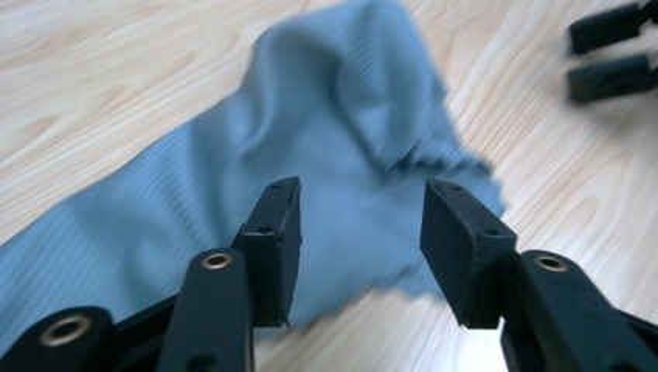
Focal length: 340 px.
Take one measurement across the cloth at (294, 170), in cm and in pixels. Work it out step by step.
Physical size ≈ 21.4 cm
Endpoints: (21, 231), (453, 135)
Size in pixels = √((453 − 21)² + (231 − 135)²) = 443 px
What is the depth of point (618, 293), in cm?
15.3
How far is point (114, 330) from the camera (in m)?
0.058
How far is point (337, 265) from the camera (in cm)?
14.8
